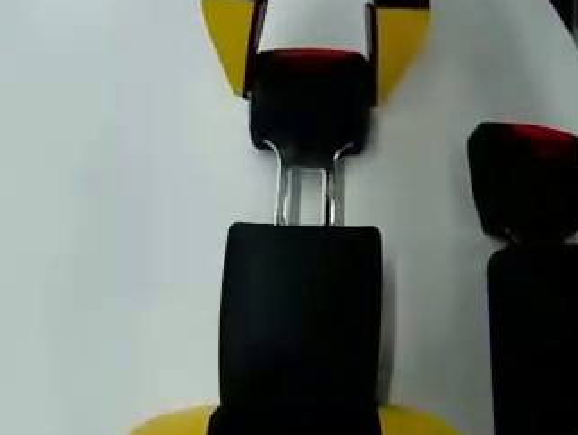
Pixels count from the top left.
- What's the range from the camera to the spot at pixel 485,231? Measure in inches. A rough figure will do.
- About 6 in.
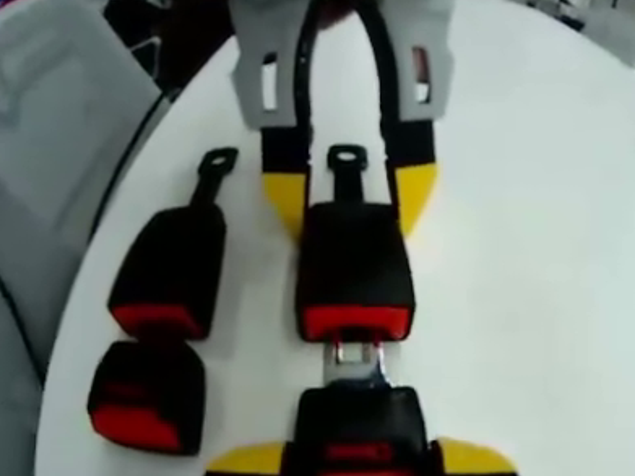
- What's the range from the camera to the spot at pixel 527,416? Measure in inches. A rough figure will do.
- About 5 in.
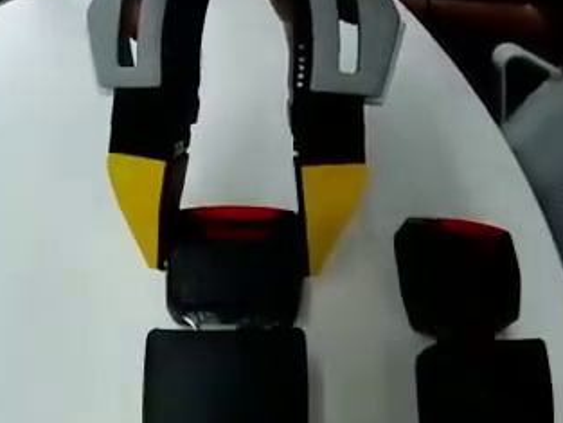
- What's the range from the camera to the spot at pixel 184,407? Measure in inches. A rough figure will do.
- About 4 in.
